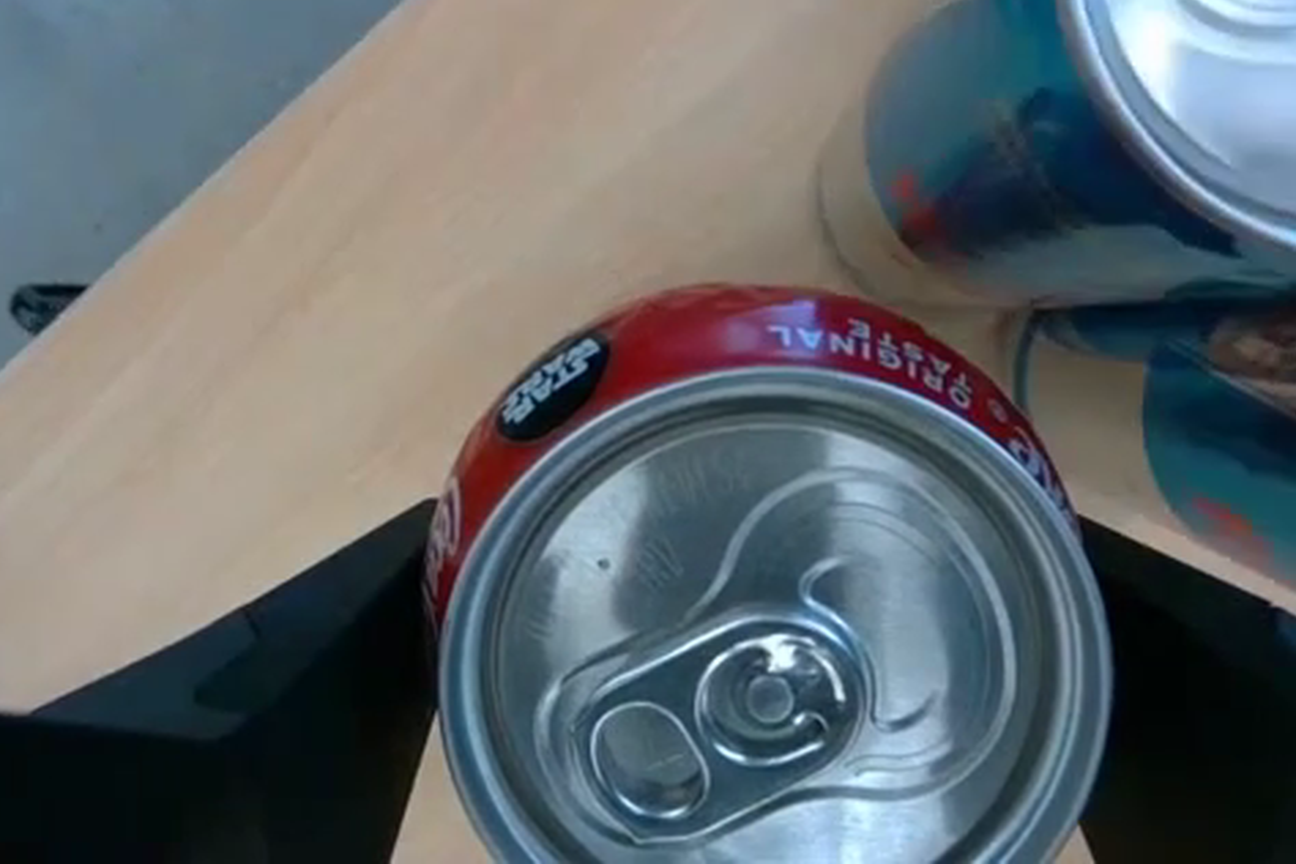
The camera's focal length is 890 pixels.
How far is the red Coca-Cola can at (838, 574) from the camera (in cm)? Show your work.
True size ≈ 5.6 cm
Edge pixels: (427, 574), (1092, 574)
Size in pixels = 1092 − 427 = 665 px
Depth = focal length × true size / size in pixels = 890 × 5.6 / 665 = 7.5 cm
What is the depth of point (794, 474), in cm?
7.3
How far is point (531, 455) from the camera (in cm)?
7.4
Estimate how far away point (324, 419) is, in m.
0.208
